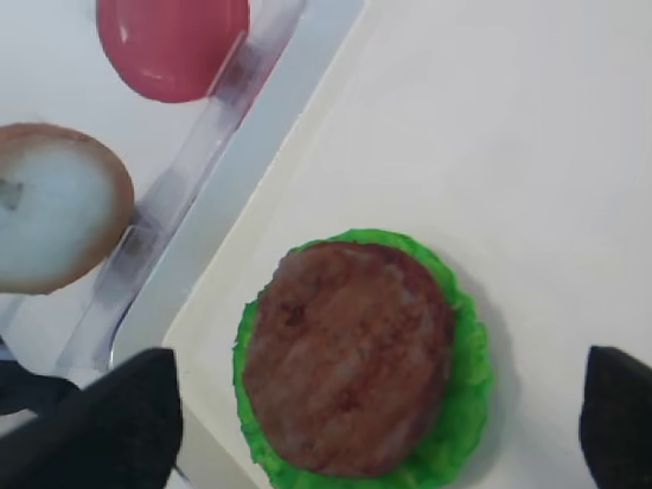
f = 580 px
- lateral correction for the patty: 1.1 cm left
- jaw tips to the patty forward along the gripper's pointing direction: 7.5 cm
